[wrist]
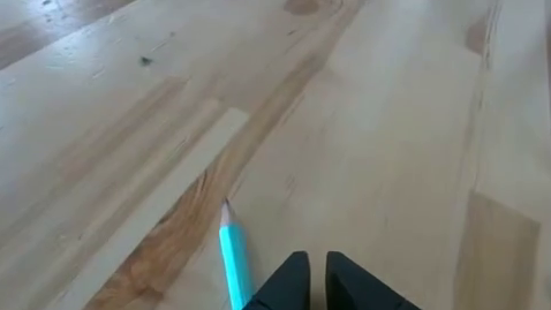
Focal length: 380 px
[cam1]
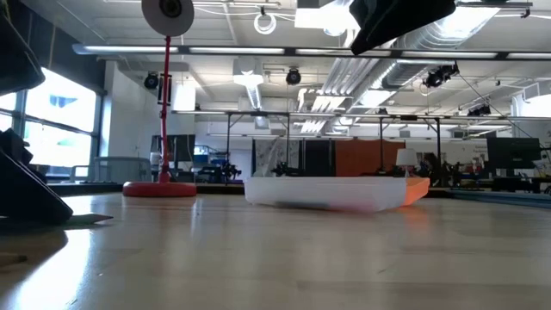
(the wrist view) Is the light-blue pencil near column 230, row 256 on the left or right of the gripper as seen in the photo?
left
